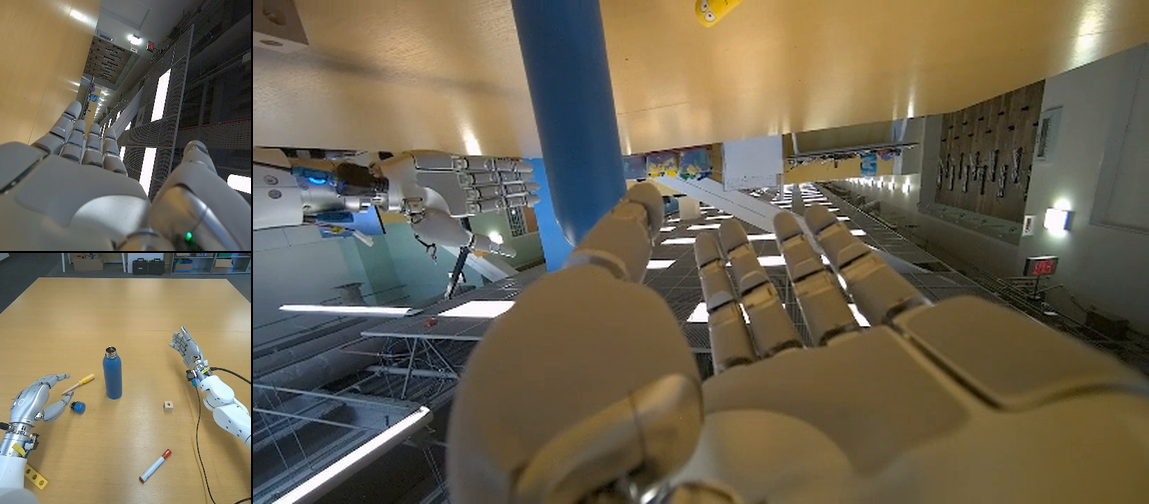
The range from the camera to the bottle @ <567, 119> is twenty-five centimetres.
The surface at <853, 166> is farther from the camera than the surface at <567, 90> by five hundred two centimetres.
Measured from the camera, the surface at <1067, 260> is four hundred fourteen centimetres away.
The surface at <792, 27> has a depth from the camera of thirty-nine centimetres.
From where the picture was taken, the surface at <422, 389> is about four hundred ten centimetres away.
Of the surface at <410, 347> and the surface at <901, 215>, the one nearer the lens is the surface at <410, 347>.
